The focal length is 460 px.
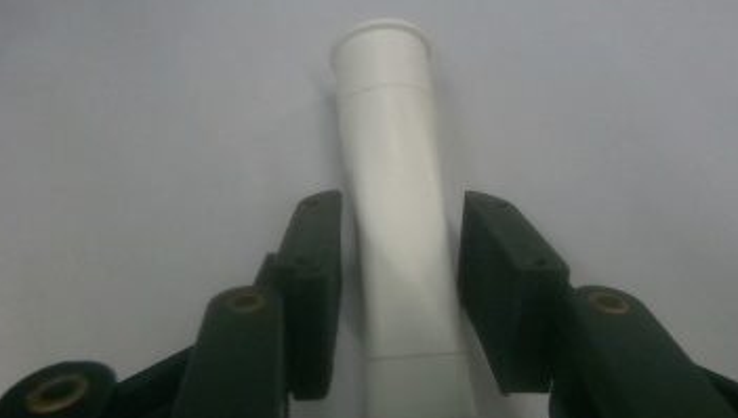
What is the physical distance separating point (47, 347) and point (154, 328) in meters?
0.025

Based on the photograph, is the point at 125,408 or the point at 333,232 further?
the point at 333,232

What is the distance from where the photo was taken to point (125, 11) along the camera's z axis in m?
0.145

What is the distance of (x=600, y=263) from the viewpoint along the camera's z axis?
0.375 ft

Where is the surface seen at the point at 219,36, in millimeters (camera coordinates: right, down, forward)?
(-47, -54, 141)

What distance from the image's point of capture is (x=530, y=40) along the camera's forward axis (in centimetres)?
14.0

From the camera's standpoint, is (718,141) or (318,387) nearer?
(318,387)

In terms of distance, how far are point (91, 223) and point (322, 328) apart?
83 millimetres

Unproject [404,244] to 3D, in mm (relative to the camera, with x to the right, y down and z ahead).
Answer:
(7, 7, 93)

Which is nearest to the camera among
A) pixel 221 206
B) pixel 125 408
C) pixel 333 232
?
pixel 125 408

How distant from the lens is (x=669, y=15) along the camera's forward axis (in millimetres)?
143

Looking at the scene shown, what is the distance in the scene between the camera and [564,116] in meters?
0.130

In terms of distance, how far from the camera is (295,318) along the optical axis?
6.9cm

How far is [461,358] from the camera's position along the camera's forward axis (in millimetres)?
86

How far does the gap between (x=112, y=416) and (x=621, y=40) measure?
15.8 centimetres

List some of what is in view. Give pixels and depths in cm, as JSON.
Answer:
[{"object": "tube", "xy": [398, 230], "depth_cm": 9.4}]

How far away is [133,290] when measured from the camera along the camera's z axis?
0.366ft
